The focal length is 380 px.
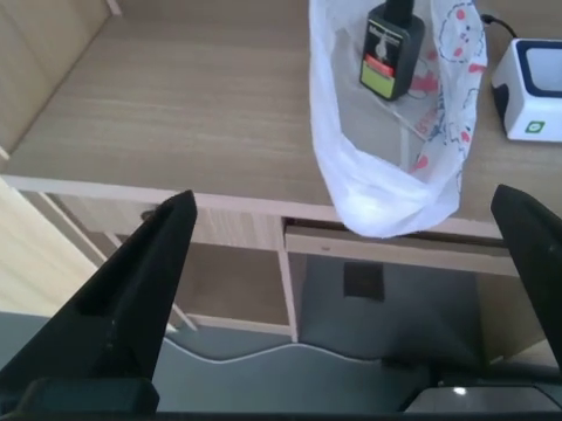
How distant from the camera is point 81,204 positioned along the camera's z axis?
51.1 centimetres

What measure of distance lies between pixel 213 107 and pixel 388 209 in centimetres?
27.4

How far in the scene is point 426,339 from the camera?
99.8 cm

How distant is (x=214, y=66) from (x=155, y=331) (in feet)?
1.683

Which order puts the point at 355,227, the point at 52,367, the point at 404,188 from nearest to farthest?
the point at 52,367, the point at 404,188, the point at 355,227

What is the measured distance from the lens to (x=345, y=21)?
512 mm

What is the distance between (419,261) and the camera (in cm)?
51.0

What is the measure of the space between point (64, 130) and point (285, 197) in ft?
0.949

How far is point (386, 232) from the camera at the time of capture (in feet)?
1.197

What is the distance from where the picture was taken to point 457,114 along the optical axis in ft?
1.248

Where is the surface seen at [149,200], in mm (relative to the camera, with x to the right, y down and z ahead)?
(-148, -10, 448)

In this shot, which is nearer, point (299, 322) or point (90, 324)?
point (90, 324)

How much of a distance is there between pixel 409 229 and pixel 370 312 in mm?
740

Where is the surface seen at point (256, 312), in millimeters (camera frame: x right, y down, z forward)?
(-58, 252, 950)

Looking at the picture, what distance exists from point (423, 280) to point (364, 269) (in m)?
0.171

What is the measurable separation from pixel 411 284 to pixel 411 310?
0.077m

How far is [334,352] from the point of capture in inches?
39.14

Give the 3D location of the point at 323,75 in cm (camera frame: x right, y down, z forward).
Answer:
(4.1, -12.7, 36.7)

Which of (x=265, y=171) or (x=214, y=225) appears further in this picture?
(x=214, y=225)

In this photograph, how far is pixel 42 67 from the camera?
513mm

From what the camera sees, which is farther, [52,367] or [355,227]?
[355,227]

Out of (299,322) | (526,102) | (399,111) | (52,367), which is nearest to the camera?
(52,367)

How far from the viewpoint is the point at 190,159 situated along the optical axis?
45.4 centimetres
